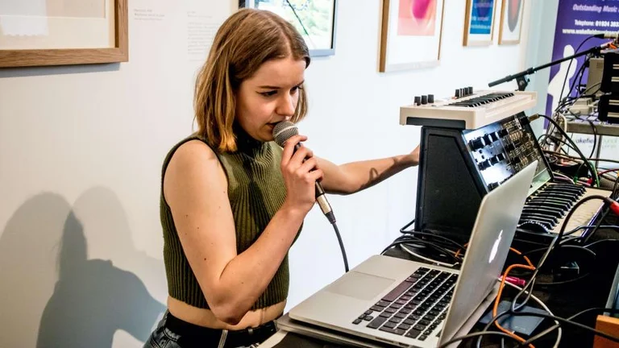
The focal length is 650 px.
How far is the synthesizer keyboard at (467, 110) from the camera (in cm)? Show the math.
Endpoints: (399, 124), (537, 96)
Real size ≈ 33.8 cm
Size in pixels = √((537 - 399)² + (124 - 96)²) = 141 px
Distance = focal length · real size / size in pixels = 650 · 33.8 / 141 = 155.8 cm
